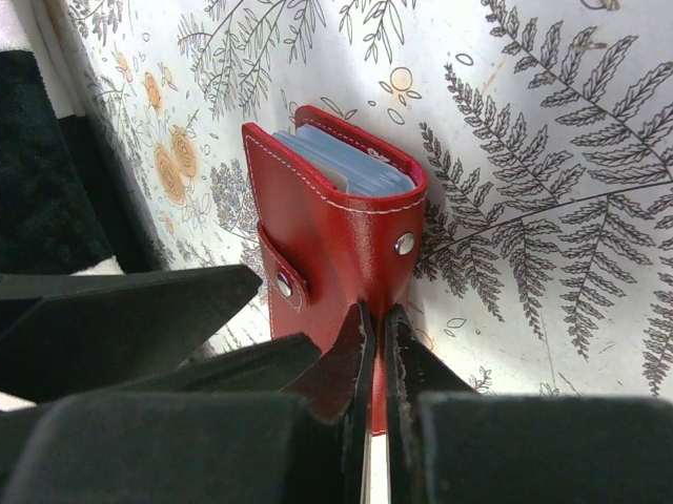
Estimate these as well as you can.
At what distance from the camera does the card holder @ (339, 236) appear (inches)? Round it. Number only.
5
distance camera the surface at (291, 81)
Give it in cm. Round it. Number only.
17
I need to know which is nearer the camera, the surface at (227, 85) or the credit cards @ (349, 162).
credit cards @ (349, 162)
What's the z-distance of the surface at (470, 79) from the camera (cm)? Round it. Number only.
11
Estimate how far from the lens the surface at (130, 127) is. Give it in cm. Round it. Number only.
33
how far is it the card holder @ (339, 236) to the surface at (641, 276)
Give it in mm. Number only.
75
